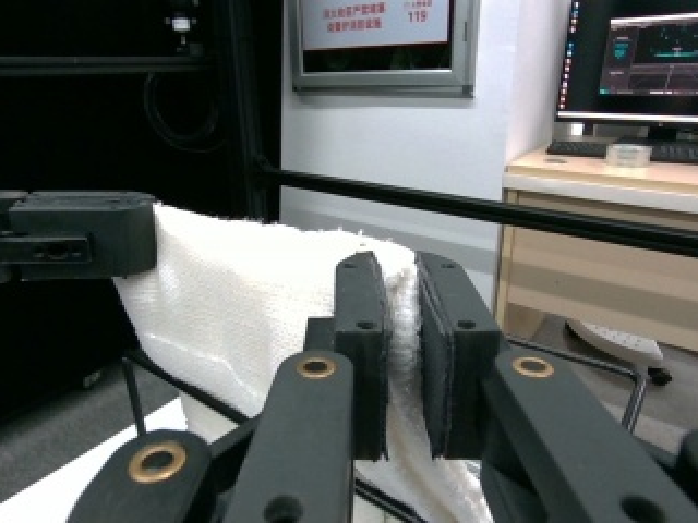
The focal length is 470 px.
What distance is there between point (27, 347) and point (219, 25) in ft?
3.448

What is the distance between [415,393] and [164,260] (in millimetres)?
104

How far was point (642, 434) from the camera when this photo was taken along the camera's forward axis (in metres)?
1.302

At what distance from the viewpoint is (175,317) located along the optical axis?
0.160m

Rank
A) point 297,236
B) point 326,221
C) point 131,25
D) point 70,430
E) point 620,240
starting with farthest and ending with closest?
point 326,221 > point 70,430 > point 131,25 > point 620,240 > point 297,236

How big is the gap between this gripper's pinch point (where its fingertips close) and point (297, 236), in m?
0.035

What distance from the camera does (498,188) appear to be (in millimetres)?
1275

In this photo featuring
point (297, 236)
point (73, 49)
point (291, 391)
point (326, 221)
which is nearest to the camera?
point (291, 391)

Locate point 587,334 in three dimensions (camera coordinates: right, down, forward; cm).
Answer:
(83.4, 25.5, 164.0)

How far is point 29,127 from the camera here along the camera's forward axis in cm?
109.5

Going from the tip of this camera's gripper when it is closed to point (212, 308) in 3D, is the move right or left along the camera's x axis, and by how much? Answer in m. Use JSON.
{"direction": "left", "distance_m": 0.052}

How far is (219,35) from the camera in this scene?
129.9 cm

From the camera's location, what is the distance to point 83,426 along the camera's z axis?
55.33 inches

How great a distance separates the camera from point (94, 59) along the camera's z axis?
1098 millimetres

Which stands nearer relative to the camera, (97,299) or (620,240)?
(620,240)

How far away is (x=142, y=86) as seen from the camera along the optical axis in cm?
128.5

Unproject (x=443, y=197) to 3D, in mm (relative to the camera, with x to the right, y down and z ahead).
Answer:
(215, -146, 1072)

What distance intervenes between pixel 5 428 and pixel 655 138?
215.0cm

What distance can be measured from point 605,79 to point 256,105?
1.038m

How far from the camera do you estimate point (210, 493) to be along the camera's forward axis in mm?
55

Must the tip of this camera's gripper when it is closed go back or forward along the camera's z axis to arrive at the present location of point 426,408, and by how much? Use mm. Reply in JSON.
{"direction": "back", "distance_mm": 22}

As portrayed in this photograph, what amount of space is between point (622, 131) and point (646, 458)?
176.8cm

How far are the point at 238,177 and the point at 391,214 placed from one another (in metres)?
0.490

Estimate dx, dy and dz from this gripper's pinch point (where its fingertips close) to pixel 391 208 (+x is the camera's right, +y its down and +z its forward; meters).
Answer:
(0.127, -0.180, 1.408)

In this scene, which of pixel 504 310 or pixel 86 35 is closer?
pixel 86 35

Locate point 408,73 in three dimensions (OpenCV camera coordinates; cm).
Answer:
(16.6, -52.2, 130.6)

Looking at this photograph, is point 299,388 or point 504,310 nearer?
point 299,388
